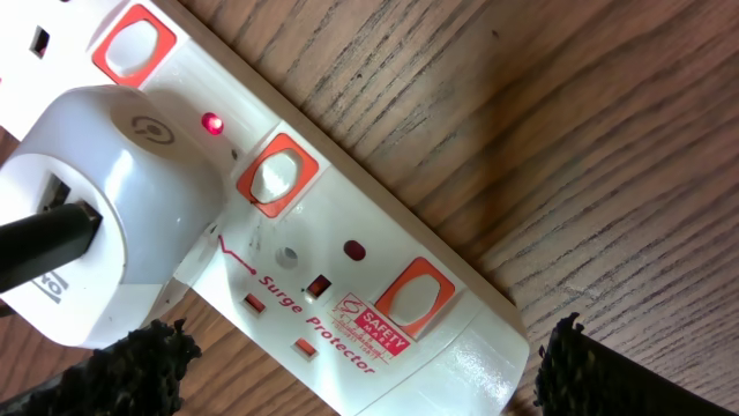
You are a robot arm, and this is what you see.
Which is nearer to us in this shot, pixel (581, 329) or the white rounded adapter seen at (116, 220)?
the white rounded adapter seen at (116, 220)

Can you tell how far pixel (508, 149) is from the camera?
11.6 cm

How far off is pixel (244, 235) from whoever took this picture?
11.5 cm

For this image, is the camera closer to pixel (487, 252) or not, when compared with pixel (509, 44)?
no

delta depth pixel (204, 97) vs pixel (25, 162)?
2.6 cm

